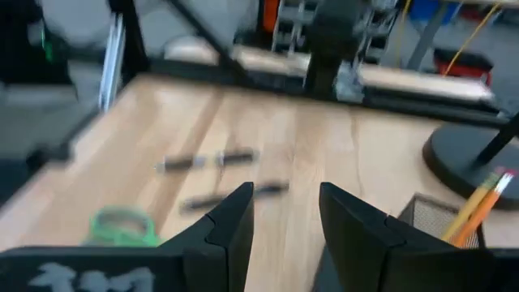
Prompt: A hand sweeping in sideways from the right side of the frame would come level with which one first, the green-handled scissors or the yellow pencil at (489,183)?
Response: the yellow pencil

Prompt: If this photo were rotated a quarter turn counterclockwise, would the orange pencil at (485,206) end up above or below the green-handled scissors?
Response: above

